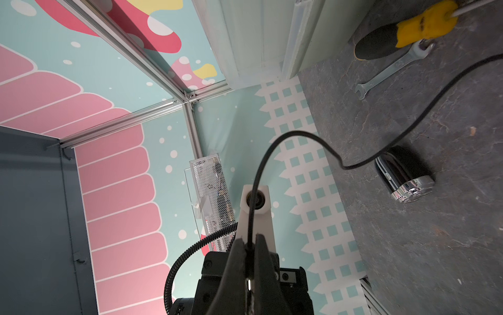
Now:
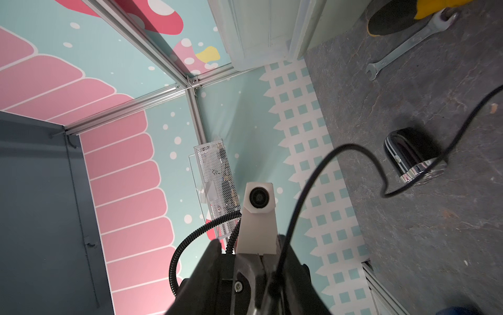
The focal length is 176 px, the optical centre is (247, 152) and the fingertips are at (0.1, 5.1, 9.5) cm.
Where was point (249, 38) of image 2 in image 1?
[243, 59]
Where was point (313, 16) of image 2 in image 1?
[303, 42]
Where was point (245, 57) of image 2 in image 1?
[239, 75]
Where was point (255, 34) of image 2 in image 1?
[248, 56]
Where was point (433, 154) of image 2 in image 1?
[421, 172]
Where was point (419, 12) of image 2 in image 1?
[399, 42]
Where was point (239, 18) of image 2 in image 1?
[233, 42]
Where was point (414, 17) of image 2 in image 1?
[395, 46]
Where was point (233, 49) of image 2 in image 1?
[228, 69]
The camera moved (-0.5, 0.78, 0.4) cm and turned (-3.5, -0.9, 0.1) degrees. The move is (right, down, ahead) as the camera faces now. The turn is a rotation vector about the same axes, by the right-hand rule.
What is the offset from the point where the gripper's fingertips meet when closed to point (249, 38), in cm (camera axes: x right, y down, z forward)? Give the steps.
In image 1: (243, 59)
Lens distortion: small
Without the rotation = (243, 59) rotated by (3.5, 0.9, -0.1) degrees = (245, 45)
Shift in y = 45 - 38 = 7 px, too small to triangulate
Estimated depth: about 25.0 cm
Right of the camera: about 0.3 cm
Down from the camera: about -15.1 cm
Offset = (right, down, depth) - fingertips = (0.3, -15.1, 25.0) - (0.1, 5.1, 9.5) = (0.2, -20.2, 15.5) cm
Would the fingertips close on that exact spot? no
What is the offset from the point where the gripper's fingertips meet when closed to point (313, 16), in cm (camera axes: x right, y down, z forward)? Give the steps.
In image 1: (303, 42)
Lens distortion: small, but non-square pixels can throw off triangulation
Estimated depth: about 20.9 cm
Right of the camera: about 7.8 cm
Down from the camera: about -15.1 cm
Offset = (right, down, depth) - fingertips = (7.8, -15.1, 20.9) - (0.1, 5.1, 9.5) = (7.7, -20.2, 11.4) cm
Would the fingertips close on that exact spot? no
